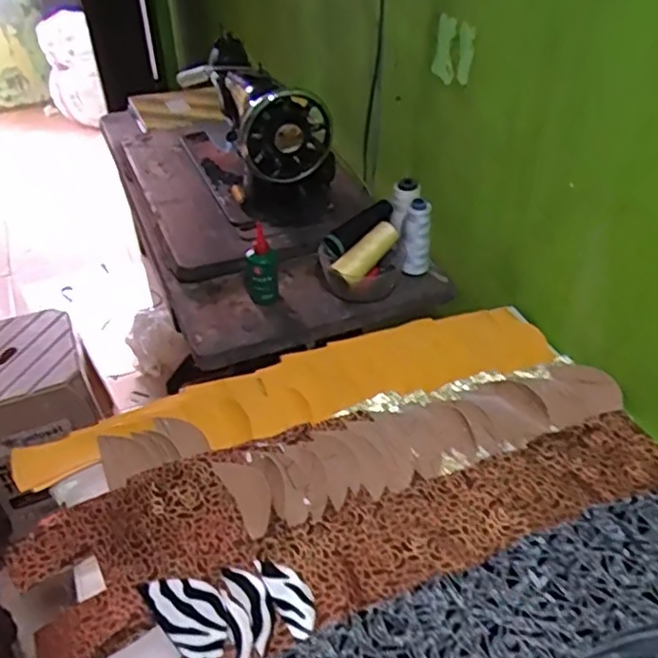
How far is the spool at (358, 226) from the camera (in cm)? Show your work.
Edges: (326, 251), (391, 203)
Actual size ≈ 11.5 cm
Size in pixels = √((391 − 326)² + (251 − 203)²) = 81 px
Focal length ≈ 650 px
Distance = focal length × actual size ÷ size in pixels = 650 × 11.5 ÷ 81 = 92.3 cm
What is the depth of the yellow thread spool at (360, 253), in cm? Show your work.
Edges: (342, 277), (393, 226)
Actual size ≈ 10.3 cm
Size in pixels = √((393 − 342)² + (277 − 226)²) = 72 px
Distance = focal length × actual size ÷ size in pixels = 650 × 10.3 ÷ 72 = 93.0 cm
